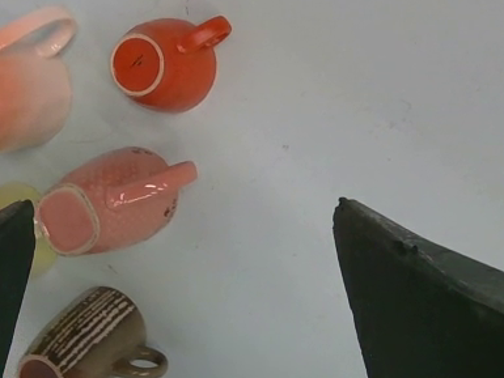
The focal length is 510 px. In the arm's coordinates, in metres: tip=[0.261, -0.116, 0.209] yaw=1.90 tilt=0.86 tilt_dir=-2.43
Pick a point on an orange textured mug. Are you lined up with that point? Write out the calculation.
Orange textured mug: pixel (164, 67)
Spot straight below the gripper: (311, 145)
Offset right in the picture ≈ -0.076 m
Offset up in the picture ≈ 0.050 m
Picture right, in the arm's axes = (cos(yaw), sin(yaw)) = (cos(1.90), sin(1.90)) = (-0.323, 0.946)
Picture up, in the arm's axes = (-sin(yaw), cos(yaw)) = (-0.946, -0.323)
Move = offset right * picture right + offset up * picture up = -0.076 * (-0.323, 0.946) + 0.050 * (-0.946, -0.323) = (-0.023, -0.088) m
New position = tip + move = (0.261, -0.116) + (-0.023, -0.088) = (0.238, -0.204) m
Length of the move = sqrt((-0.023)^2 + (-0.088)^2) = 0.091 m
Lined up (within 0.02 m)? 0.091 >= 0.02, so no
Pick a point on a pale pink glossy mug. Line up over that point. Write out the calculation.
Pale pink glossy mug: pixel (117, 200)
Spot straight below the gripper: (311, 145)
Offset right in the picture ≈ -0.101 m
Offset up in the picture ≈ -0.029 m
Picture right, in the arm's axes = (cos(yaw), sin(yaw)) = (cos(1.90), sin(1.90)) = (-0.323, 0.946)
Picture up, in the arm's axes = (-sin(yaw), cos(yaw)) = (-0.946, -0.323)
Move = offset right * picture right + offset up * picture up = -0.101 * (-0.323, 0.946) + (-0.029) * (-0.946, -0.323) = (0.060, -0.086) m
New position = tip + move = (0.261, -0.116) + (0.060, -0.086) = (0.321, -0.202) m
Length of the move = sqrt(0.060^2 + (-0.086)^2) = 0.105 m
Lined up to begin with (within 0.02 m)? 0.105 >= 0.02, so no
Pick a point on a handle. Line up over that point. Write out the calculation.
Handle: pixel (214, 30)
Spot straight below the gripper: (311, 145)
Offset right in the picture ≈ -0.056 m
Offset up in the picture ≈ 0.073 m
Picture right, in the arm's axes = (cos(yaw), sin(yaw)) = (cos(1.90), sin(1.90)) = (-0.323, 0.946)
Picture up, in the arm's axes = (-sin(yaw), cos(yaw)) = (-0.946, -0.323)
Move = offset right * picture right + offset up * picture up = -0.056 * (-0.323, 0.946) + 0.073 * (-0.946, -0.323) = (-0.051, -0.077) m
New position = tip + move = (0.261, -0.116) + (-0.051, -0.077) = (0.210, -0.193) m
Length of the move = sqrt((-0.051)^2 + (-0.077)^2) = 0.092 m
Lined up to begin with (within 0.02 m)? 0.092 >= 0.02, so no
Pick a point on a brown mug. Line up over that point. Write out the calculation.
Brown mug: pixel (90, 344)
Spot straight below the gripper: (311, 145)
Offset right in the picture ≈ -0.138 m
Offset up in the picture ≈ -0.137 m
Picture right, in the arm's axes = (cos(yaw), sin(yaw)) = (cos(1.90), sin(1.90)) = (-0.323, 0.946)
Picture up, in the arm's axes = (-sin(yaw), cos(yaw)) = (-0.946, -0.323)
Move = offset right * picture right + offset up * picture up = -0.138 * (-0.323, 0.946) + (-0.137) * (-0.946, -0.323) = (0.174, -0.086) m
New position = tip + move = (0.261, -0.116) + (0.174, -0.086) = (0.435, -0.202) m
Length of the move = sqrt(0.174^2 + (-0.086)^2) = 0.194 m
Lined up to begin with (within 0.02 m)? 0.194 >= 0.02, so no
